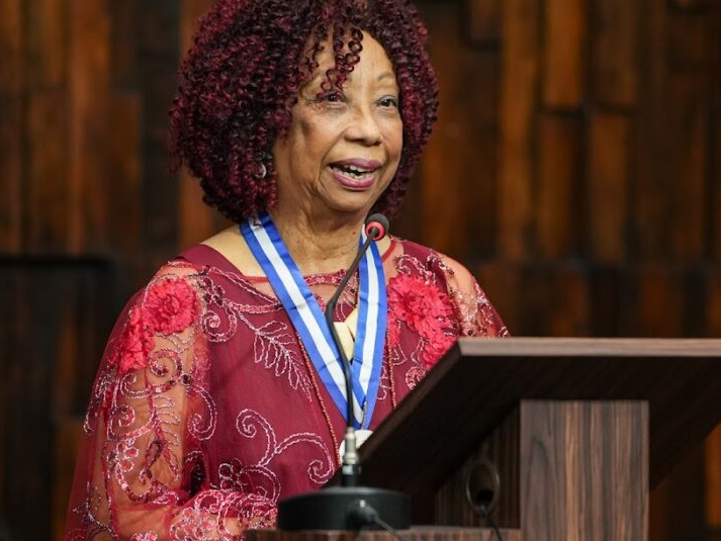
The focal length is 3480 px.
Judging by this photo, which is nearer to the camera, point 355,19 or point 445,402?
point 445,402

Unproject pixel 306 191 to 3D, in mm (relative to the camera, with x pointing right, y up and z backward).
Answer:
(-79, 116, -5099)

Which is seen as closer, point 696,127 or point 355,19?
point 355,19

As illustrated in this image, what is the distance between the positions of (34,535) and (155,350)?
377cm

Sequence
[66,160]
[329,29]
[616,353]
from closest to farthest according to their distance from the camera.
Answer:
[616,353]
[329,29]
[66,160]

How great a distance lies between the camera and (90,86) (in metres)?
8.60

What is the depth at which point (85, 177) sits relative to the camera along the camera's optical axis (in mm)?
8589

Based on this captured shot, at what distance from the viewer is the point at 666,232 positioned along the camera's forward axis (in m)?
9.50

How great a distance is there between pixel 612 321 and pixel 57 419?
168cm

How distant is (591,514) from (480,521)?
15cm

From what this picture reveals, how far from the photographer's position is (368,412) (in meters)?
4.87

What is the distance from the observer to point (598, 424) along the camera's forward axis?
12.5ft

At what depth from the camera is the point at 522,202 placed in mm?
9300

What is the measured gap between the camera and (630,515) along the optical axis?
3830 millimetres

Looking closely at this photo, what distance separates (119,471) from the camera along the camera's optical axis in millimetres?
4673

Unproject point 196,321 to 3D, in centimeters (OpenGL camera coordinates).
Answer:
(-23, -7, -488)

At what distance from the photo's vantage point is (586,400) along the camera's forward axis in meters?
3.79

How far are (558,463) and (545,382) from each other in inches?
4.2

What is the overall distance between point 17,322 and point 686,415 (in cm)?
471

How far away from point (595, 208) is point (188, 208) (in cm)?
124

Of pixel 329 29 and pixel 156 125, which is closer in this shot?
pixel 329 29

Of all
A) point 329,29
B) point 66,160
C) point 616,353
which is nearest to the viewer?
point 616,353

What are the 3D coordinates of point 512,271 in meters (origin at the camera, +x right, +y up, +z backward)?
(0.40, 0.00, -9.25)
